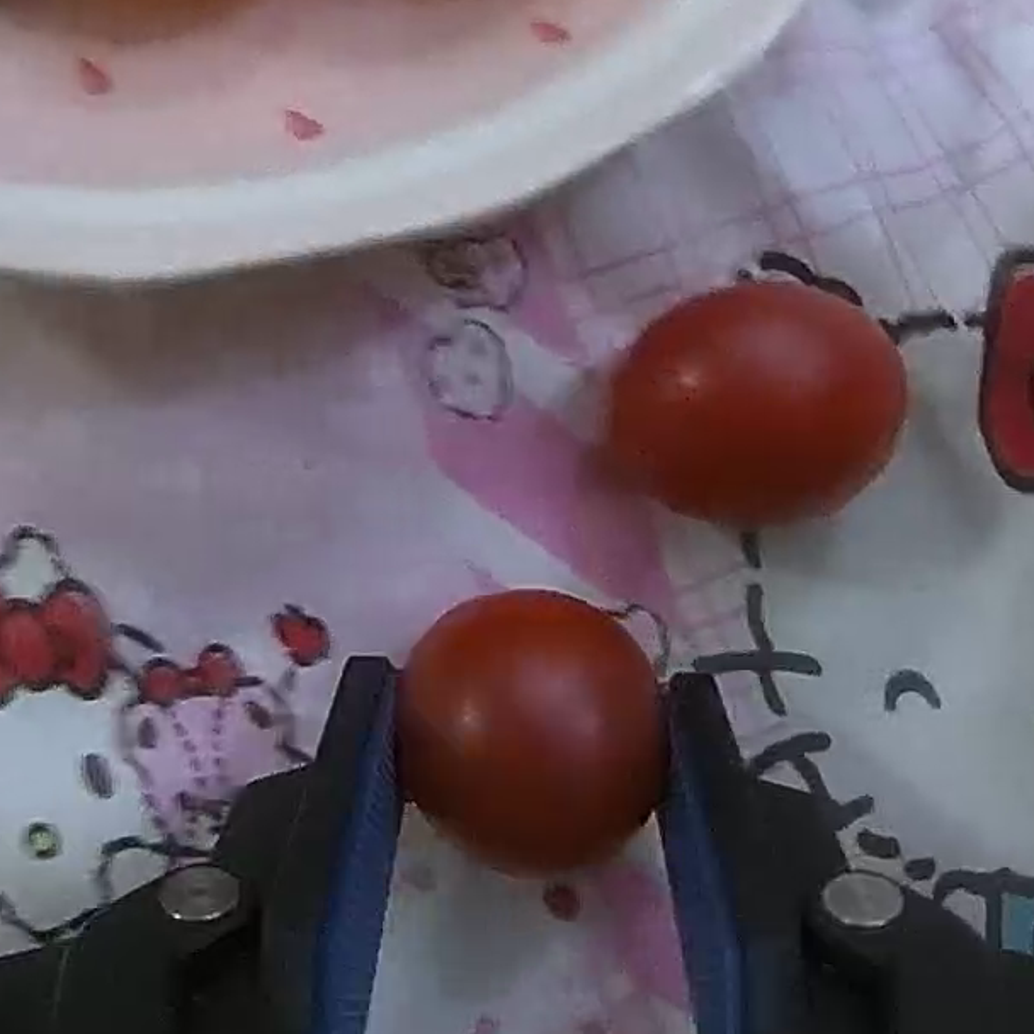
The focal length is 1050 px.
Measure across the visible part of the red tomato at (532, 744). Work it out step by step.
Actual size ≈ 3.2 cm
Edges: (532, 590), (532, 873)
Apparent size = 873 - 590 = 283 px
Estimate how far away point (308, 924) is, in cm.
7.6
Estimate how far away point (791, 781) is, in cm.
13.7
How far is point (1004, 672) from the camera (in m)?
0.141
